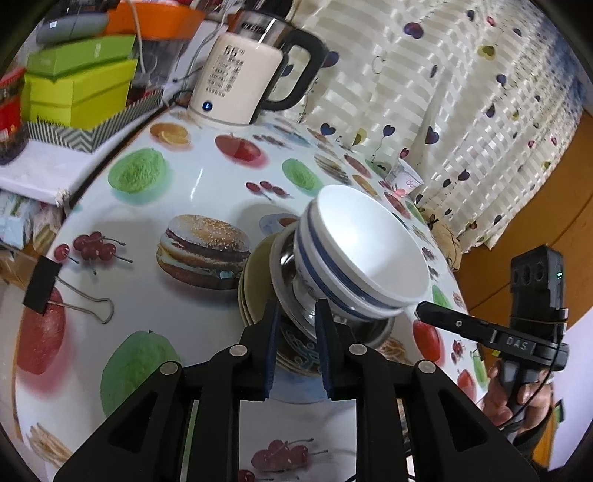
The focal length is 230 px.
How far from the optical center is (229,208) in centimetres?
26.0

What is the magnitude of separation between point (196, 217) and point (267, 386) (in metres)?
0.204

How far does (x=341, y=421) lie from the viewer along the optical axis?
167 mm

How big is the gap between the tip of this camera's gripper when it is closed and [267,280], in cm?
6.1

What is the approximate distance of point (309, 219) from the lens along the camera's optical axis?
14.7 cm

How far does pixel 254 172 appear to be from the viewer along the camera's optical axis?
0.329 m

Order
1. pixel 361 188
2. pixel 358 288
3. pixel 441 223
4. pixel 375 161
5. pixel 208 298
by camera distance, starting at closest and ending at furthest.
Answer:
pixel 358 288 < pixel 208 298 < pixel 361 188 < pixel 375 161 < pixel 441 223

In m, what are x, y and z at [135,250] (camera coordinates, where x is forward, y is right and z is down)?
(0.171, -0.145, 0.001)

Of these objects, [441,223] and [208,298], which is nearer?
[208,298]

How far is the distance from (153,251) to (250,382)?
0.167m

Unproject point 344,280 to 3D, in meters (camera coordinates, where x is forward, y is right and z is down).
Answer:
(0.129, 0.029, 0.018)

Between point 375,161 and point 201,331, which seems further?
point 375,161

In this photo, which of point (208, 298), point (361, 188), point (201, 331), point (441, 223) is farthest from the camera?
point (441, 223)

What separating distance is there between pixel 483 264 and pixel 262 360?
133.1 centimetres

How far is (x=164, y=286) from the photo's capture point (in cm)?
17.0

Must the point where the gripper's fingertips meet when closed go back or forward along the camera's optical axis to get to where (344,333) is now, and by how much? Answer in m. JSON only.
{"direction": "back", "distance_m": 0.038}

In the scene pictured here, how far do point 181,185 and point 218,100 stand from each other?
198 mm

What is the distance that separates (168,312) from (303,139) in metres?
0.510

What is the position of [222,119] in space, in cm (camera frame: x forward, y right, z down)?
(34.9, -13.0, -23.4)

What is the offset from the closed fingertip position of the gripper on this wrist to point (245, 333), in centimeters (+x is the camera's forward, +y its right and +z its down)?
(-3.9, -2.1, 0.2)

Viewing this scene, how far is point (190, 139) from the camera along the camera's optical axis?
30.3cm

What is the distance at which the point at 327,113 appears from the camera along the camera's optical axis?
57.0 cm

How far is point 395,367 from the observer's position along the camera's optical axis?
0.072 m

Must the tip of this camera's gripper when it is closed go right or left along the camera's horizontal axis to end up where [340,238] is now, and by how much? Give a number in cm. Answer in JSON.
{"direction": "right", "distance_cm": 3.6}

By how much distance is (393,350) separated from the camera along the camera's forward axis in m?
0.252

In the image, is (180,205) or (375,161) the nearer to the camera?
(180,205)

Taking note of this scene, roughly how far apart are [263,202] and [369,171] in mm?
473
